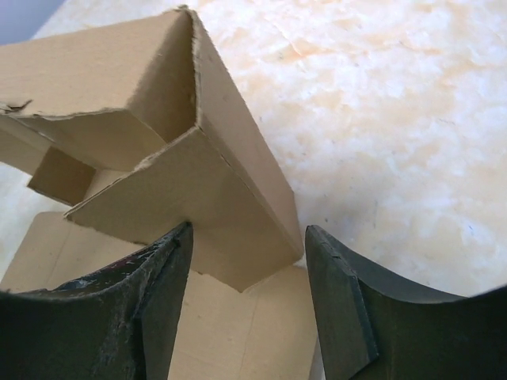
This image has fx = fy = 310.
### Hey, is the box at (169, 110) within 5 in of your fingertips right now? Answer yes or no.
Yes

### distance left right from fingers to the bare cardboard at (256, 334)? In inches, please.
Right 0.2 in

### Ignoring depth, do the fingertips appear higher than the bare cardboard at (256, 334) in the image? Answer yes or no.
Yes

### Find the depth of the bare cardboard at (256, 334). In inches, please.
Approximately 9.7 in

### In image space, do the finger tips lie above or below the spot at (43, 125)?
Below

